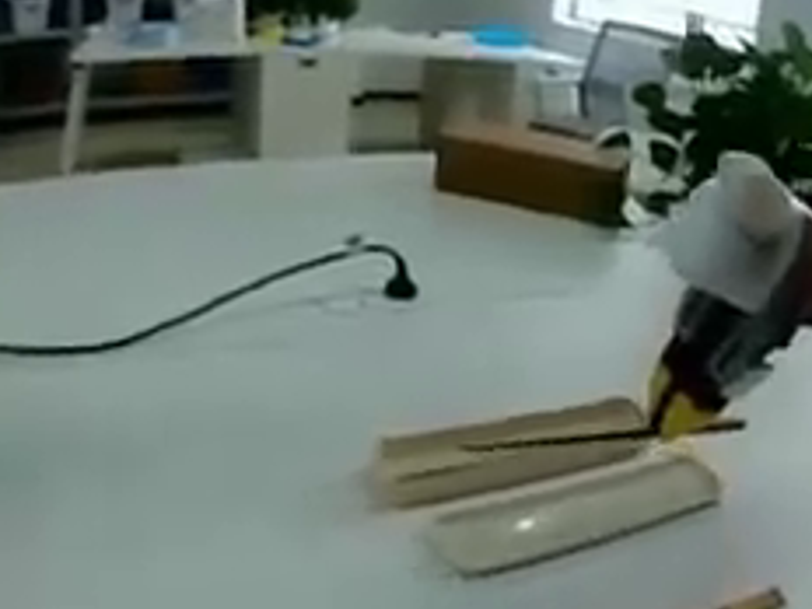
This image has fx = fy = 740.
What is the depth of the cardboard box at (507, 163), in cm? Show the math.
Physical size ≈ 30.7 cm
Edge pixels: (434, 148), (623, 189)
Size in pixels = √((623 - 434)² + (189 - 148)²) = 193 px
Depth = focal length · physical size / size in pixels = 740 · 30.7 / 193 = 117.7 cm
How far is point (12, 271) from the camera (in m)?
0.813
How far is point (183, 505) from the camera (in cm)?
49.5
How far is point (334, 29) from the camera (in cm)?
345.7
